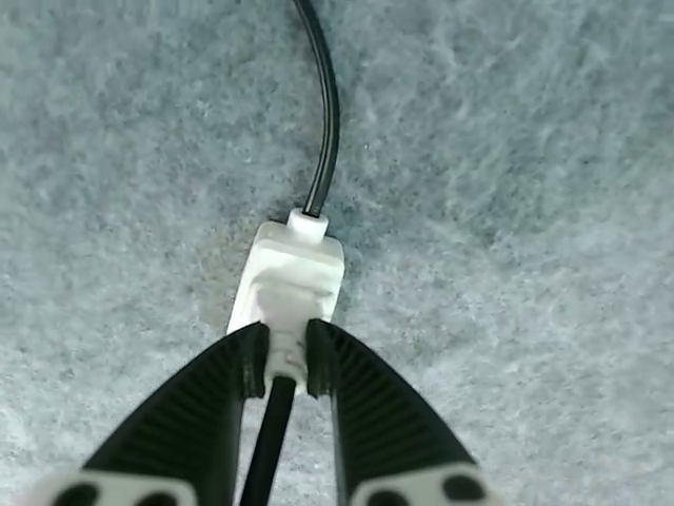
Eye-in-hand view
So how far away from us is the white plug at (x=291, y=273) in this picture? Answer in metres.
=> approximately 0.135 metres
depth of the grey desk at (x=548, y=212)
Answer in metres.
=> approximately 0.135 metres
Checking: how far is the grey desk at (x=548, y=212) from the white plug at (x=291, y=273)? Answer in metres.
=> approximately 0.074 metres
